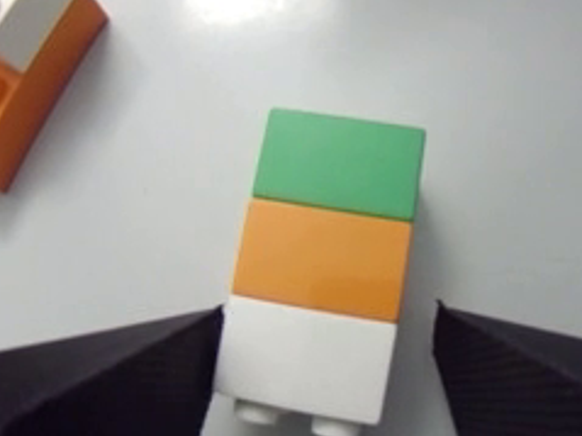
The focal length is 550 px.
If the white square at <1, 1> slides left in the image, does the sideways gap between it and the orange brick at <320, 256> get smaller?
A: yes B: no
-> B
If the white square had been mistakenly moved to exactly where the orange brick at <320, 256> is, which way would it need to go back in the image, right or left?
A: left B: right
-> A
